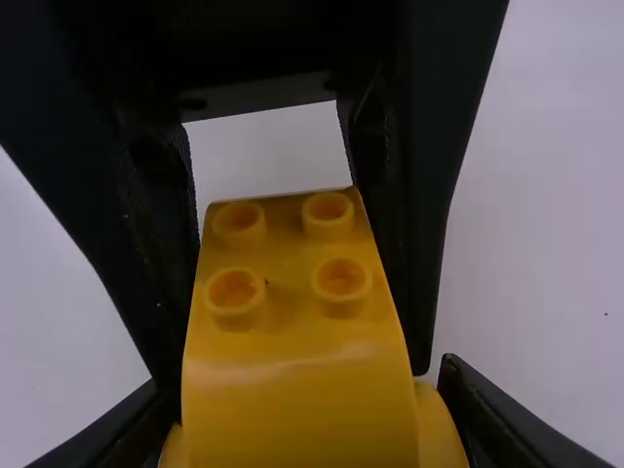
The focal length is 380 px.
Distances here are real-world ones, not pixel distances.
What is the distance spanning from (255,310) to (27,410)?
95 mm

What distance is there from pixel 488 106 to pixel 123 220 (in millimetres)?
214

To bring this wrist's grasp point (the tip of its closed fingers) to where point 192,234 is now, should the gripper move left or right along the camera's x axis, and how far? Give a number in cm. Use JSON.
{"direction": "left", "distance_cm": 3.1}

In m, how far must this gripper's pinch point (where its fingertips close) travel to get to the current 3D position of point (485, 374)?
0.050

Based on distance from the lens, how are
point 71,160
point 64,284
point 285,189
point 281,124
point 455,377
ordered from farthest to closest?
point 281,124, point 285,189, point 64,284, point 455,377, point 71,160

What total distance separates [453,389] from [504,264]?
0.069 m

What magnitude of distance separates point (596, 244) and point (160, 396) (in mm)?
151

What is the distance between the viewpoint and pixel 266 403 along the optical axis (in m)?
0.058

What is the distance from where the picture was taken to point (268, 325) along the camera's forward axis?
63 mm

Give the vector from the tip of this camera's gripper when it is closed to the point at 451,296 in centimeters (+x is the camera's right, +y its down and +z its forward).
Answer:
(4.6, -1.5, 3.2)

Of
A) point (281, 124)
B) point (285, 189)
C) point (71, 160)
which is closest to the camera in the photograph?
point (71, 160)

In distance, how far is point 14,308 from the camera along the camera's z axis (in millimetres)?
135

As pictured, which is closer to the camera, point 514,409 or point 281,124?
point 514,409

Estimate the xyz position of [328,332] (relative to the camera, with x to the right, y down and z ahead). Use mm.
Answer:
(2, 15, 61)

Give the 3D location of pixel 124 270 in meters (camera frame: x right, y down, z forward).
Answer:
(-0.032, 0.005, 0.064)

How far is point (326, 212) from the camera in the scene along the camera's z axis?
7.8 cm

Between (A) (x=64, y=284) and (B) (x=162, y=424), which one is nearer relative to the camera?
(B) (x=162, y=424)

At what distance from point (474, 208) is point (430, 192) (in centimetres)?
10.2

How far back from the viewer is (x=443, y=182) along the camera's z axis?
0.214 feet

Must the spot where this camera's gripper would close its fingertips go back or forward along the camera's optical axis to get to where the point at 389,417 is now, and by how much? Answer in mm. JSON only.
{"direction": "back", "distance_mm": 36}

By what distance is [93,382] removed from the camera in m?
0.114

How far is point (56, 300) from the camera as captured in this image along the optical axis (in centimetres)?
13.7

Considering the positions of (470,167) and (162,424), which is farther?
(470,167)

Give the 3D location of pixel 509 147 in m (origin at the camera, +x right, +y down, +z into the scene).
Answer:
(0.096, -0.044, 0.186)

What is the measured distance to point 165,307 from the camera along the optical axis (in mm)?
69

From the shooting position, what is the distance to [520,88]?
22.9cm

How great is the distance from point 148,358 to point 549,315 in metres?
0.116
